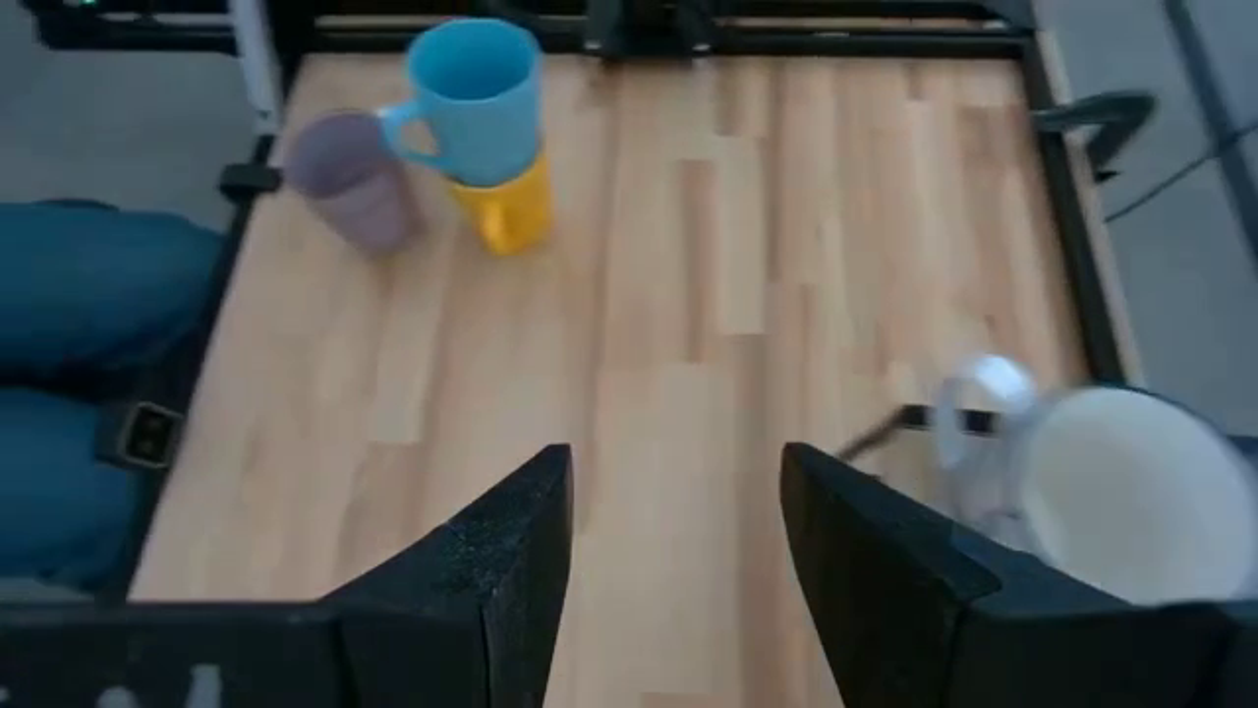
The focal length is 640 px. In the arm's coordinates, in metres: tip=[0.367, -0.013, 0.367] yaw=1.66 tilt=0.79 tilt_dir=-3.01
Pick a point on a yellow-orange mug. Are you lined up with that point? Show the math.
Yellow-orange mug: pixel (508, 205)
Spot straight below the gripper: (658, 606)
Offset right in the picture ≈ -0.111 m
Offset up in the picture ≈ 0.287 m
Picture right, in the arm's axes = (cos(yaw), sin(yaw)) = (cos(1.66), sin(1.66)) = (-0.089, 0.996)
Picture up, in the arm's axes = (-sin(yaw), cos(yaw)) = (-0.996, -0.089)
Move = offset right × picture right + offset up × picture up = -0.111 × (-0.089, 0.996) + 0.287 × (-0.996, -0.089) = (-0.276, -0.136) m
New position = tip + move = (0.367, -0.013) + (-0.276, -0.136) = (0.091, -0.149) m
Distance to move = √((-0.276)² + (-0.136)²) = 0.308 m
Lined up (within 0.02 m)? 0.308 ≥ 0.02, so no
